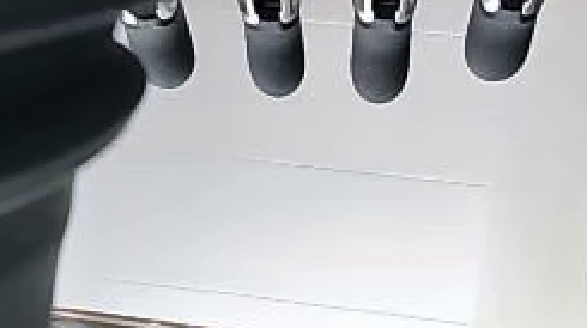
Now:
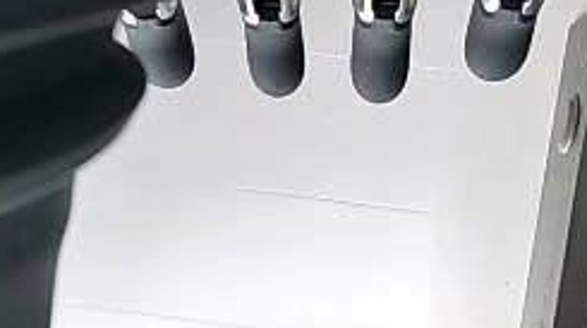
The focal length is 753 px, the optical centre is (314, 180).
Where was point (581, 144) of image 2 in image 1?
out of view
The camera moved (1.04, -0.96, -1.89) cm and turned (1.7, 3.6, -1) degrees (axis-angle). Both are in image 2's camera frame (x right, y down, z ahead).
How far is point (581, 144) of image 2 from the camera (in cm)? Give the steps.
Match in image 1: out of view, so can't triangulate
Estimated depth: about 42.8 cm
